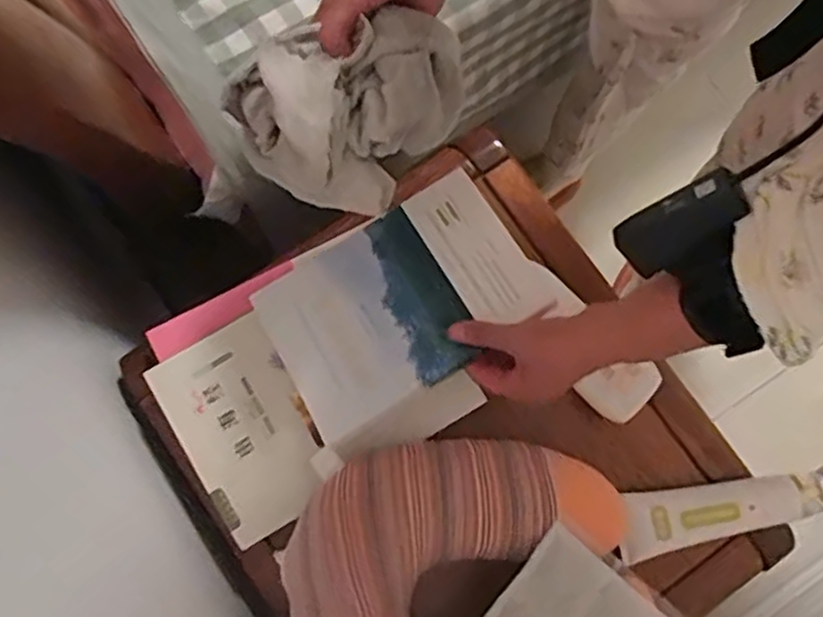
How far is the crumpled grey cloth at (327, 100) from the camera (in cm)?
47.5
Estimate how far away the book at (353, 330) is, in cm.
57.0
